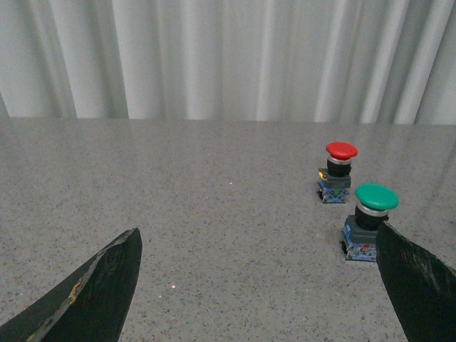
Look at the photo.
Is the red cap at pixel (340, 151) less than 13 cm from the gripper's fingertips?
No.
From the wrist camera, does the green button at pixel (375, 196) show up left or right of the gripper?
Right.
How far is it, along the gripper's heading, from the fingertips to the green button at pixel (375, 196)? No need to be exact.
14 cm.
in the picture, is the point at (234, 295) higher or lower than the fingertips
Lower.
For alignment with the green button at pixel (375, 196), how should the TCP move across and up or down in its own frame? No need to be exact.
13 cm right, 8 cm down.
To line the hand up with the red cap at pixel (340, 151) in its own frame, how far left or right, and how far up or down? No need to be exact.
13 cm right, 8 cm down.
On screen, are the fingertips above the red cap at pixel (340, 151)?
No.
